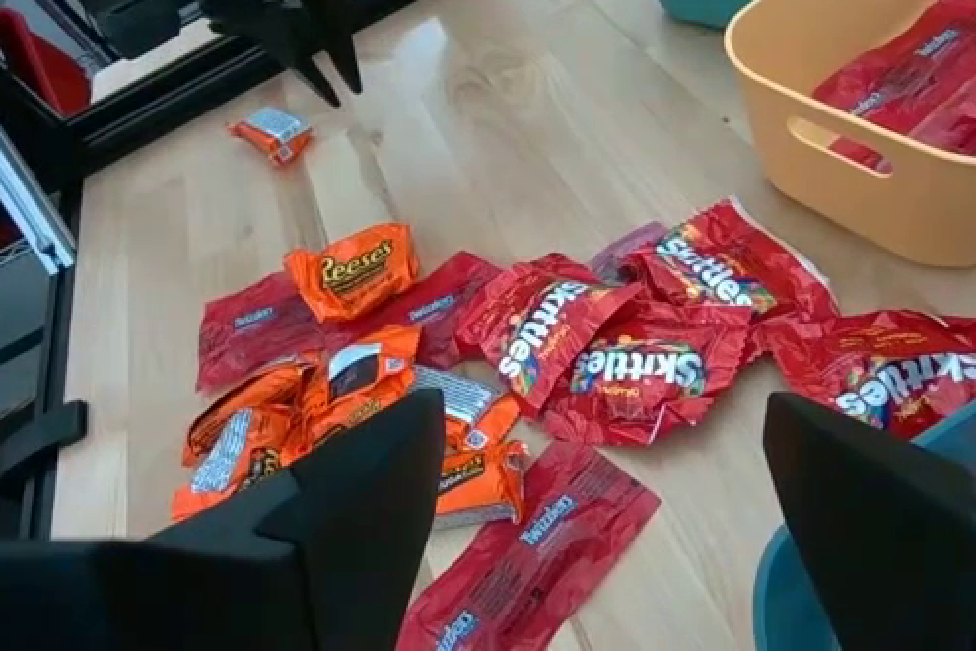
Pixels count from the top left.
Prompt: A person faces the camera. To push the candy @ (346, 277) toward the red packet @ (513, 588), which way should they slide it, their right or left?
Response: Left

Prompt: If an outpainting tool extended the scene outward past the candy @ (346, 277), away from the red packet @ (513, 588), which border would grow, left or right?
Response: Left

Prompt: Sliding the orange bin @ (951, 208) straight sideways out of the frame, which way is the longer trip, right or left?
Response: Left

